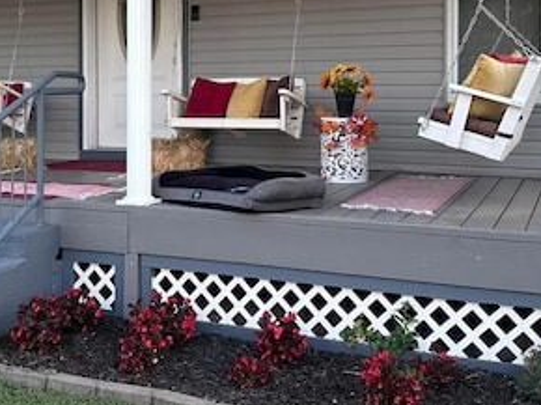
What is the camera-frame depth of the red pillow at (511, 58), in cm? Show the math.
Edge pixels: (491, 57), (527, 59)
Actual size across the view ≈ 20.4 cm
Size in the image = √((527 - 491)² + (59 - 57)²) = 36 px
Focal length ≈ 850 px
Depth = focal length × actual size / size in the image = 850 × 20.4 / 36 = 481.7 cm
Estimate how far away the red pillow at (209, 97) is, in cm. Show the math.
Edge pixels: (183, 115), (235, 83)
Actual size across the view ≈ 45.0 cm
Size in the image = √((235 - 183)² + (115 - 83)²) = 61 px
Depth = focal length × actual size / size in the image = 850 × 45.0 / 61 = 627.0 cm
